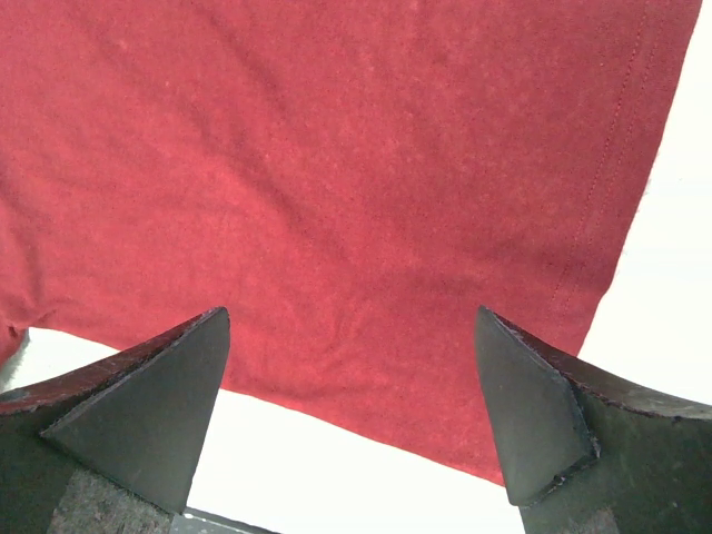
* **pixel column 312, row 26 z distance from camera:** 21 cm
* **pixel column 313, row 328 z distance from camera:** 26 cm
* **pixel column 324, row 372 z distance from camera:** 26 cm
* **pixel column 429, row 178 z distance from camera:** 21 cm
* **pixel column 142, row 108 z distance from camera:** 24 cm
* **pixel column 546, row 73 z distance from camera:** 19 cm
